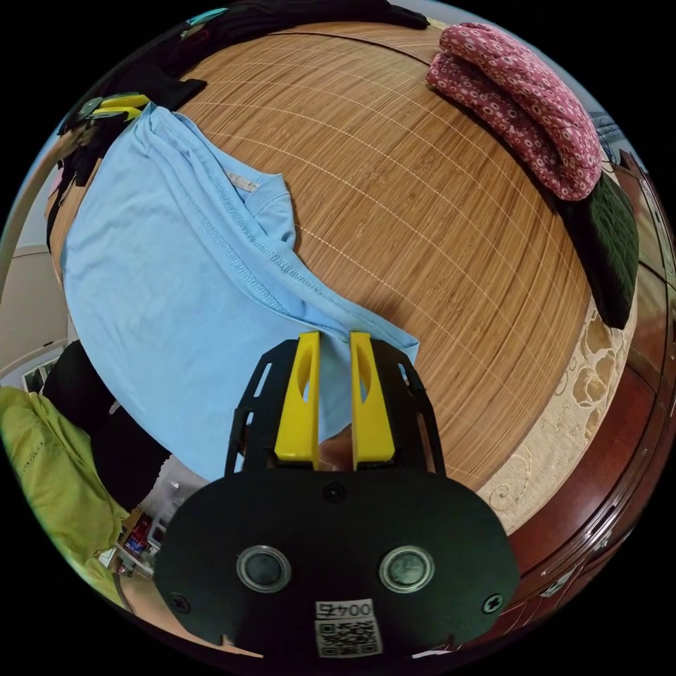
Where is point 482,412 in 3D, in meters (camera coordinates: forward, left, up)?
(0.235, -0.213, -0.104)

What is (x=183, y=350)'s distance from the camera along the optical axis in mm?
187

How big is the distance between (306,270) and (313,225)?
4.9cm

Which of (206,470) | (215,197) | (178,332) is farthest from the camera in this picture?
(206,470)

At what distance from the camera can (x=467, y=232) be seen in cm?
17.8

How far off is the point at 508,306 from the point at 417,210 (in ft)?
0.567

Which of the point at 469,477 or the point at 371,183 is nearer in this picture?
the point at 371,183

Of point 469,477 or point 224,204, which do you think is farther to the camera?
point 469,477

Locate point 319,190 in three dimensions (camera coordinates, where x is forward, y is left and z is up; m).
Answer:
(0.165, 0.020, 0.155)

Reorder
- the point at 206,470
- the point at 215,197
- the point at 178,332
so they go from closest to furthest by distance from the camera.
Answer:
the point at 215,197, the point at 178,332, the point at 206,470

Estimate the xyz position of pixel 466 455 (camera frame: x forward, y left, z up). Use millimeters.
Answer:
(252, -213, -189)

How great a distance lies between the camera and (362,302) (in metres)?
0.195

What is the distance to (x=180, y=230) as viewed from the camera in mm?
154

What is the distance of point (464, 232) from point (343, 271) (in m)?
0.152

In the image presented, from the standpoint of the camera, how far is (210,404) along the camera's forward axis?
20.5 cm

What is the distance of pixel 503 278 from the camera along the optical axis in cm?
19.1

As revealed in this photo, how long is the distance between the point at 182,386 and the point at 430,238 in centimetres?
34.3

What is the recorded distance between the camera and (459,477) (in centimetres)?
26.4

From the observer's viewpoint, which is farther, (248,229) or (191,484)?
(191,484)

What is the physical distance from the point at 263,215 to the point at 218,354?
0.150 metres

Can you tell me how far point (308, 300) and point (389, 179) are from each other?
158 millimetres

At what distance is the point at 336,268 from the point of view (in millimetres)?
186

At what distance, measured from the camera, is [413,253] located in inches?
7.26
